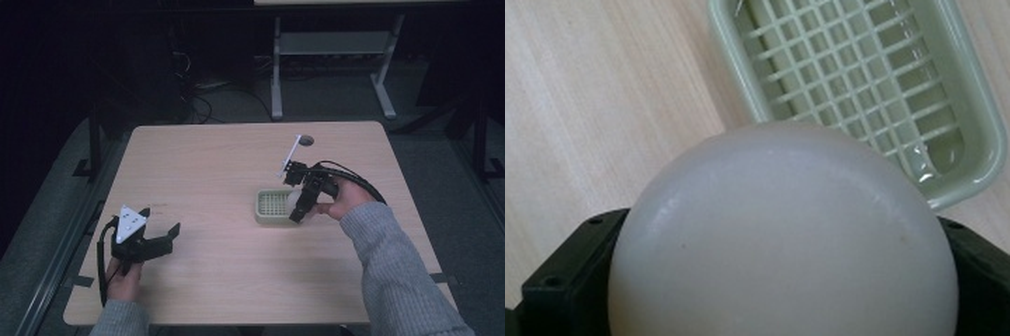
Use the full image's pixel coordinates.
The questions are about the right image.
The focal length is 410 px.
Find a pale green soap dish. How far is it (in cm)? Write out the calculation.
Position in the image: (864, 75)
Edge pixels: (744, 95), (991, 95)
Apparent size = 991 - 744 = 247 px
True size ≈ 9.5 cm
Depth = focal length * true size / apparent size = 410 * 9.5 / 247 = 15.8 cm
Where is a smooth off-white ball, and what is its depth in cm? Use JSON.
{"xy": [782, 278], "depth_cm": 6.8}
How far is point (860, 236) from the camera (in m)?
0.068
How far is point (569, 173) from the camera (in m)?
0.194
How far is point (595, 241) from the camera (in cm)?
8.0
